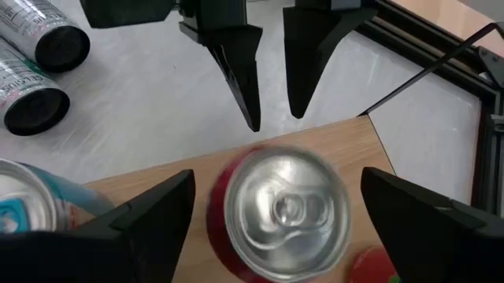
fingertips—the black-topped can at (39, 31) distance?
=> 0.258 metres
